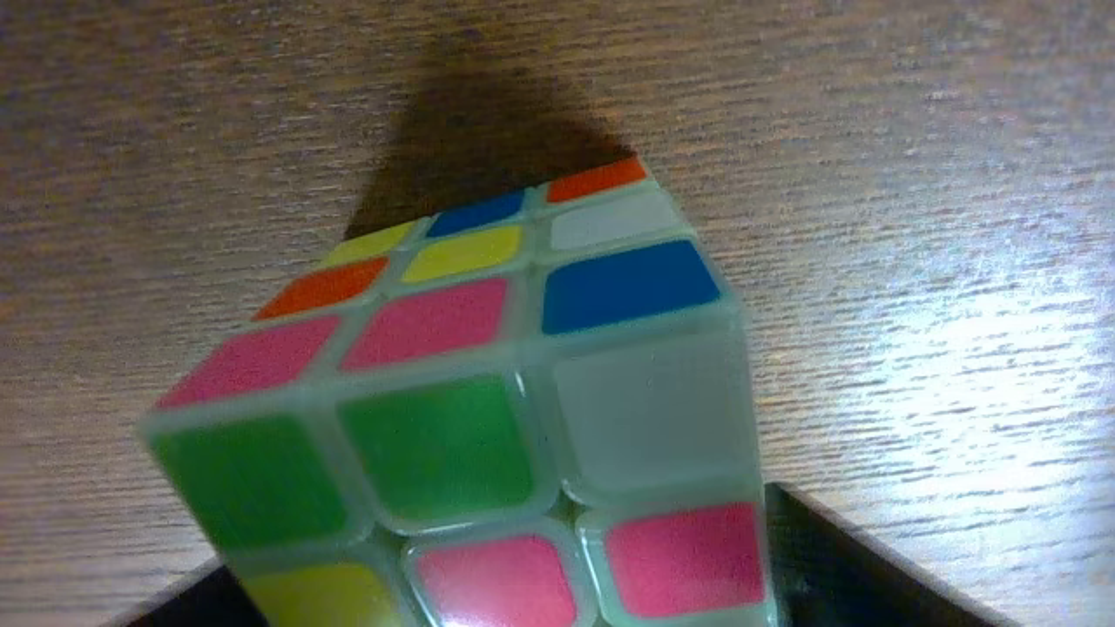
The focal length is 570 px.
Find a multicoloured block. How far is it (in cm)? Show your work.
Pixel: (478, 389)
Endpoints: (152, 450), (746, 386)
Size in pixels = √((746 − 152)² + (450 − 386)²) = 597 px
Physical size ≈ 5.3 cm
Distance = focal length × physical size ÷ size in pixels = 570 × 5.3 ÷ 597 = 5.1 cm
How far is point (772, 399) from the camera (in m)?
0.117
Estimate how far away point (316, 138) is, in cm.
9.5
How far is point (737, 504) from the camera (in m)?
0.054
